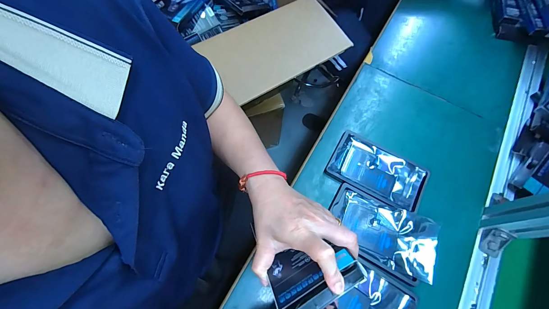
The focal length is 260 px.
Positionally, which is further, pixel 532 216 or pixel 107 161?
pixel 532 216

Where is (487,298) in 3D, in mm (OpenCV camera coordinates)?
(325, 220, 391)

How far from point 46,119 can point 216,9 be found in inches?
32.42

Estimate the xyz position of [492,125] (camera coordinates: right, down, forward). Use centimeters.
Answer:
(41.6, -5.6, 49.0)

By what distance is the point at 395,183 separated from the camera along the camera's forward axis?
1.449 feet

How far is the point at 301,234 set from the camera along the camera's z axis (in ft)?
0.893

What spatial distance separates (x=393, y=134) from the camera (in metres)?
0.484

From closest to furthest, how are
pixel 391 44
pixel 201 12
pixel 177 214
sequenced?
pixel 177 214
pixel 391 44
pixel 201 12

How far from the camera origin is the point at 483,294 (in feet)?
1.284

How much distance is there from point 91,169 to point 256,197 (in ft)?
0.565

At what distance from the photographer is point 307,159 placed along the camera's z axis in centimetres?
46.6

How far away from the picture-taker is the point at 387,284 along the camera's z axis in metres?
0.380

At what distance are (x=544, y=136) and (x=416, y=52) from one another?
276 mm

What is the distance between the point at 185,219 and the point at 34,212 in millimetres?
126

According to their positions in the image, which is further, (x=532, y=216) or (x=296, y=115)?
(x=296, y=115)

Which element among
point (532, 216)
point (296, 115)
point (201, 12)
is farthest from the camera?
point (296, 115)

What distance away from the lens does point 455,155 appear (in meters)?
0.467

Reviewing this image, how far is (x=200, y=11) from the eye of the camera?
76.9 centimetres

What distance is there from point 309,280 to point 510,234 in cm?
33.9

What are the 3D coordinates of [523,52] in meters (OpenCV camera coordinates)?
(0.545, -0.223, 0.562)

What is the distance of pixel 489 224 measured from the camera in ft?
1.337

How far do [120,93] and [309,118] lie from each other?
1.136 meters

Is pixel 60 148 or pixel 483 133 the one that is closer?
pixel 60 148
